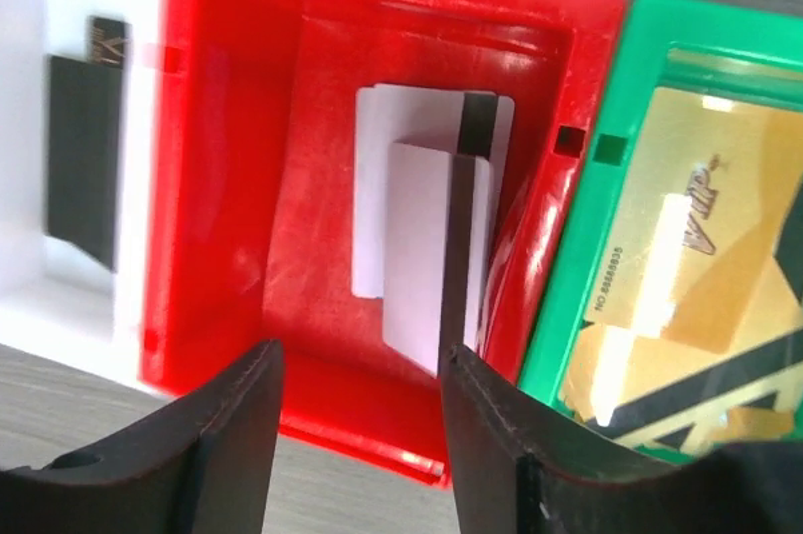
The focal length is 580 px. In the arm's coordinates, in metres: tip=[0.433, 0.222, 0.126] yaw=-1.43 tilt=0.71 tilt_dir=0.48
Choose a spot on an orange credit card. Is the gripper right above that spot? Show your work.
Orange credit card: pixel (724, 150)
Where the gripper would land: (416, 291)
Error right in the picture ≈ 0.102 m
Error up in the picture ≈ 0.053 m
Picture right, in the arm's axes = (cos(yaw), sin(yaw)) = (cos(-1.43), sin(-1.43)) = (0.140, -0.990)
Picture up, in the arm's axes = (-sin(yaw), cos(yaw)) = (0.990, 0.140)
Move = error right × picture right + error up × picture up = 0.102 × (0.140, -0.990) + 0.053 × (0.990, 0.140) = (0.067, -0.094) m
New position = tip + move = (0.433, 0.222) + (0.067, -0.094) = (0.500, 0.128) m
Distance to move = √(0.067² + (-0.094)²) = 0.115 m
Lined up (within 0.02 m)? 0.115 ≥ 0.02, so no
